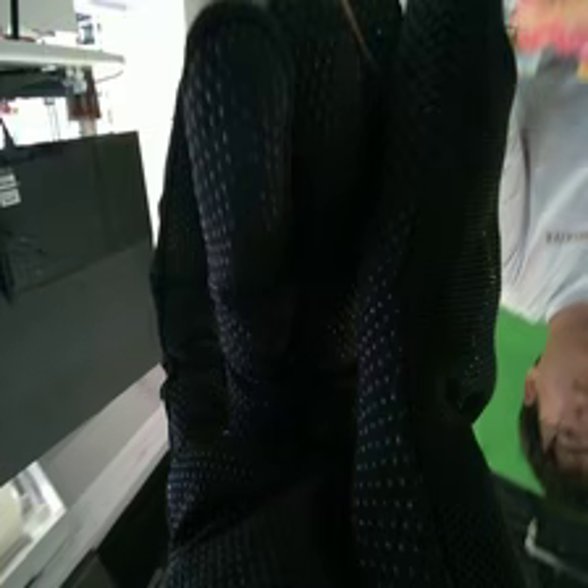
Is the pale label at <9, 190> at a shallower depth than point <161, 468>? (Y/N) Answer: Y.
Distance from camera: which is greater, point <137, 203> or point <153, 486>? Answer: Point <153, 486>.
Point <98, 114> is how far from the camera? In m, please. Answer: About 0.7 m.
